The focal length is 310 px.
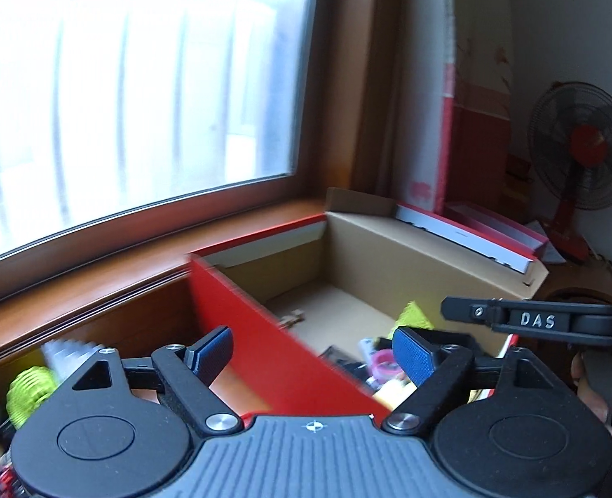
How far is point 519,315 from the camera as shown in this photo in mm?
144

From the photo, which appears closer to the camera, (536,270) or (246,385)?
(246,385)

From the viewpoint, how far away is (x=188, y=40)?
0.449 metres

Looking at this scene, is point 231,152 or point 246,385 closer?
point 246,385

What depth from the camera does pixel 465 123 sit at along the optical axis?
662mm

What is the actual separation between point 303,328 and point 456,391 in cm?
35.3

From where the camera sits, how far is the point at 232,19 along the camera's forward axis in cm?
48.9

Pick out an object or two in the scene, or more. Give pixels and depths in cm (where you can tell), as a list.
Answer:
- green shuttlecock [29,391]
- red fan [582,148]
- white shuttlecock [66,354]: 19.8 cm
- red cardboard box [266,333]: 25.2 cm
- box lid [464,234]: 55.7 cm

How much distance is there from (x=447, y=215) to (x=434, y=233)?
0.124 metres

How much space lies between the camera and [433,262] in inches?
14.99

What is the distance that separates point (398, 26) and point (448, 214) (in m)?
0.448

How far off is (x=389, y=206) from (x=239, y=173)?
33.7 cm

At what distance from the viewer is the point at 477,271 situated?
36.4 cm

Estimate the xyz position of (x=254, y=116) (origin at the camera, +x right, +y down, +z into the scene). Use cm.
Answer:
(-11.7, -29.7, 64.4)

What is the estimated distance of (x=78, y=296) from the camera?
26.9 centimetres

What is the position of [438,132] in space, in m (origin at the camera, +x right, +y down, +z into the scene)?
(0.261, -0.233, 0.544)

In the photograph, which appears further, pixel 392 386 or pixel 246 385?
pixel 246 385

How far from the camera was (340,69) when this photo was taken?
525 millimetres
